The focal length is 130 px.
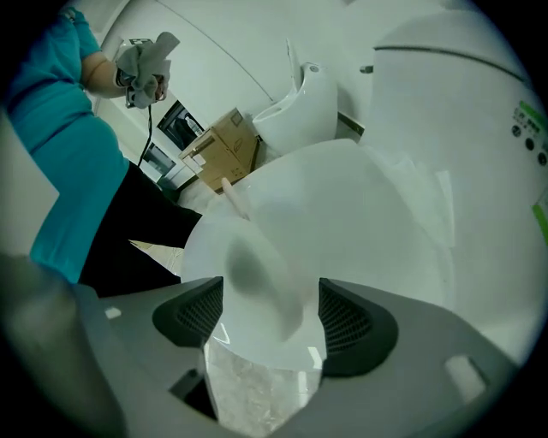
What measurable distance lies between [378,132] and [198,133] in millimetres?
1466

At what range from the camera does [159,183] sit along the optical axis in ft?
6.655

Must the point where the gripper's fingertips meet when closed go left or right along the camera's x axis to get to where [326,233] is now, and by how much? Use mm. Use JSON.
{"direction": "right", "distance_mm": 83}

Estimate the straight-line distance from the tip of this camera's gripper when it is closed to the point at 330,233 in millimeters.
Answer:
112

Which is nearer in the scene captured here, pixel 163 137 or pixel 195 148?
pixel 195 148

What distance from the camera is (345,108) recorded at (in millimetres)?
810

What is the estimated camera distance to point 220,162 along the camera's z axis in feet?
3.447

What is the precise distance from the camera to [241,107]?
127.6 centimetres

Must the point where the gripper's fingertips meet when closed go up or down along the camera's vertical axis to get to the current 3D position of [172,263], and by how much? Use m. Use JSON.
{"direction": "down", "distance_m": 0.533}

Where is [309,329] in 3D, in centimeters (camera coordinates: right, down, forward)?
(4.4, 13.2, 11.8)

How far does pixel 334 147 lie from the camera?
0.244m

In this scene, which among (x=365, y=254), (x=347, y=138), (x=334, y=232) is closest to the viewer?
(x=365, y=254)

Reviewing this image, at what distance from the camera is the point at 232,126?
3.388 ft

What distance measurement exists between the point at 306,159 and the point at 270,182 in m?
0.093

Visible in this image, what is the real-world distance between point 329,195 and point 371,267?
4.83 inches

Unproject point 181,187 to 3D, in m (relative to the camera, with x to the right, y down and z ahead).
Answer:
(-1.894, -0.596, 2.368)

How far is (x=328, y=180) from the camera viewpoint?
0.214 meters

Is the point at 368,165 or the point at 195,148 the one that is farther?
the point at 195,148

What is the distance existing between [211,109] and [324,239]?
6.319 feet

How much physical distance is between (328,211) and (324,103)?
88.6cm

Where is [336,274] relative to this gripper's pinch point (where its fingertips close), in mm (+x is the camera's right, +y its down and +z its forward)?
(85, 18, 33)

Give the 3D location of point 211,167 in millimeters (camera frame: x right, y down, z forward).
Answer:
(-559, -450, 1083)

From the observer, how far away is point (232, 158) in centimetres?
102.6

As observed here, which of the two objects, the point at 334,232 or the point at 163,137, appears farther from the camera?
the point at 163,137

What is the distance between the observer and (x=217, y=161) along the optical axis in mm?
1033

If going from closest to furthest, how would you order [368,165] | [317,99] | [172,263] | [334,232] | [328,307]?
[328,307]
[334,232]
[368,165]
[317,99]
[172,263]

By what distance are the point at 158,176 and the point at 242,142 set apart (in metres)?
2.170
